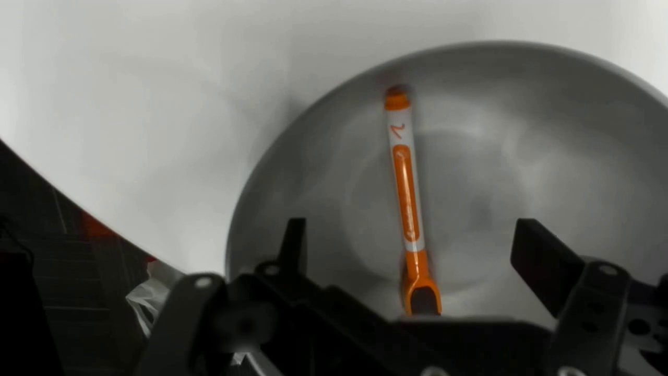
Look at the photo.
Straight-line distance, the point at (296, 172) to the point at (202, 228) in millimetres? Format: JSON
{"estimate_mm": 82}
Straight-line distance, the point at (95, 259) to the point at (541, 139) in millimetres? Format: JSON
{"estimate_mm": 1264}
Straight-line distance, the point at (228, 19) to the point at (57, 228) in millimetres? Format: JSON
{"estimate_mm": 1191}
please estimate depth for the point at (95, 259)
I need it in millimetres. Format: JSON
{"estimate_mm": 1122}
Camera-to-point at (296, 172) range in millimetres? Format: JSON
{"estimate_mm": 148}
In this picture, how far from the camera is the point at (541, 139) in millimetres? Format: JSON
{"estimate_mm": 167}
